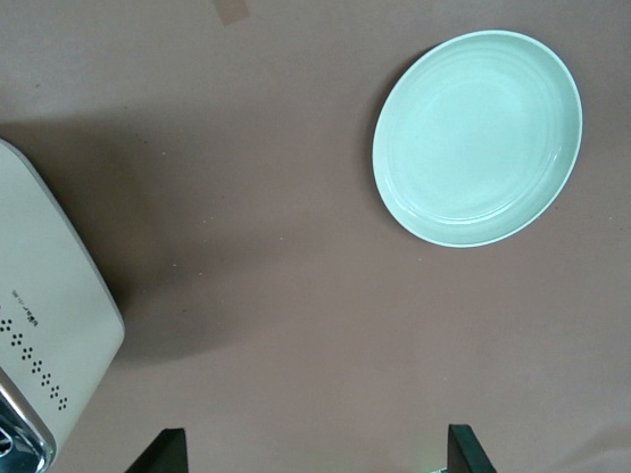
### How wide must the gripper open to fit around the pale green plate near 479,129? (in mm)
~198 millimetres

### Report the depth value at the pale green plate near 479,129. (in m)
~0.415 metres

